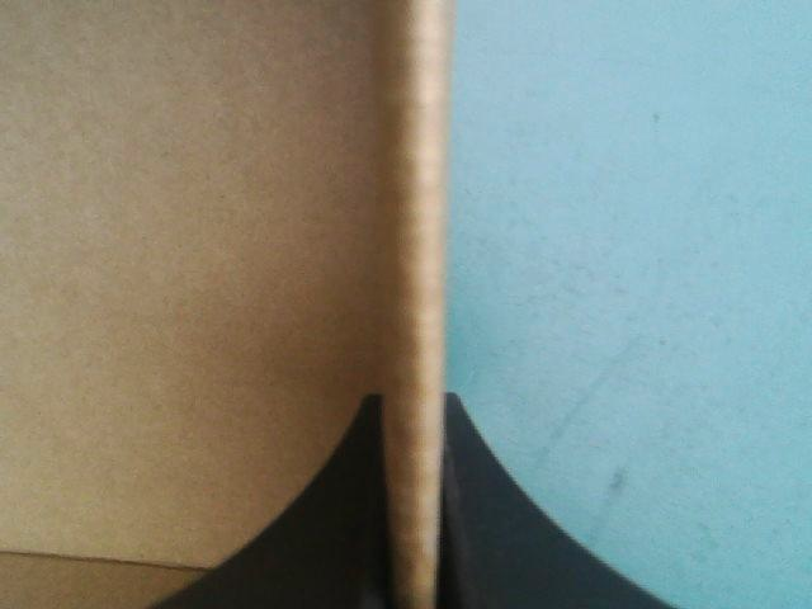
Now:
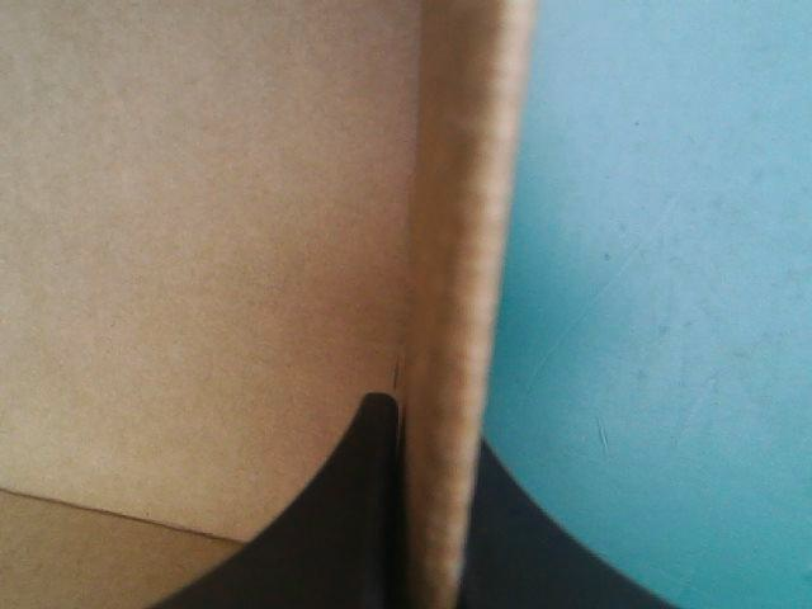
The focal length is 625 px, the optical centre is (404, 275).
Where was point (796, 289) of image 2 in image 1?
[534, 307]
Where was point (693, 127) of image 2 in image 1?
[470, 181]
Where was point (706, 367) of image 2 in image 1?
[469, 360]
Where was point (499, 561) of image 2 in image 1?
on the gripper
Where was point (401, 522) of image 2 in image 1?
on the gripper
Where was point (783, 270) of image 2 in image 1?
[526, 292]
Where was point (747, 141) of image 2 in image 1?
[507, 196]
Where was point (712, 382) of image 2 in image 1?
[472, 372]
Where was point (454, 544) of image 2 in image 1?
on the gripper
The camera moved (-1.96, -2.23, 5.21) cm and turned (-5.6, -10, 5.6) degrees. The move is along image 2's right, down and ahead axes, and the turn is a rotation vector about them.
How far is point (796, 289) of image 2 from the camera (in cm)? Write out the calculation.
Match in image 1: (534, 307)
Lens distortion: small
Corrected for the turn = (534, 307) rotated by (5.6, 10, -5.6) degrees = (653, 227)
Shift in x = 653 - 796 = -143 px
Pixels from centre = 653 - 404 = 249 px
Depth = (focal length × move right - pixels from centre × move ahead) / shift = (625 × (-1.96) - 249 × 5.21) / (-143) = (-1225 - 1297.29) / (-143) = -2522.29 / (-143) = 17.6 cm
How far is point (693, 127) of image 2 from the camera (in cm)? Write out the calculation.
Match in image 1: (470, 181)
Lens distortion: small
Corrected for the turn = (470, 181) rotated by (5.6, 10, -5.6) degrees = (573, 101)
Shift in x = 573 - 693 = -120 px
Pixels from centre = 573 - 404 = 169 px
Depth = (focal length × move right - pixels from centre × move ahead) / shift = (625 × (-1.96) - 169 × 5.21) / (-120) = (-1225 - 880.49) / (-120) = -2105.49 / (-120) = 17.5 cm
